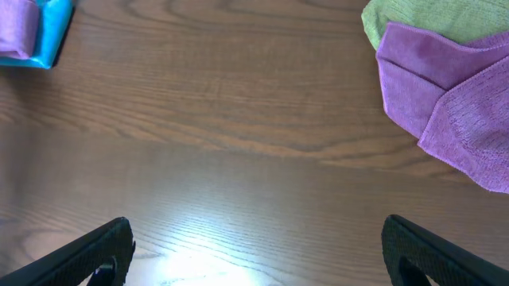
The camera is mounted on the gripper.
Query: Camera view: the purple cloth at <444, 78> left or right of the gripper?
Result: right
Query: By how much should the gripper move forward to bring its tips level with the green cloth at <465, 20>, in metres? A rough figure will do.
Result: 0.27 m
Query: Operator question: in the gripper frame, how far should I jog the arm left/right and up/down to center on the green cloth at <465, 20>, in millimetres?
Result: right 256 mm and up 77 mm
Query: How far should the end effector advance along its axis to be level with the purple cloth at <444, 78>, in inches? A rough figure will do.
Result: 10 in
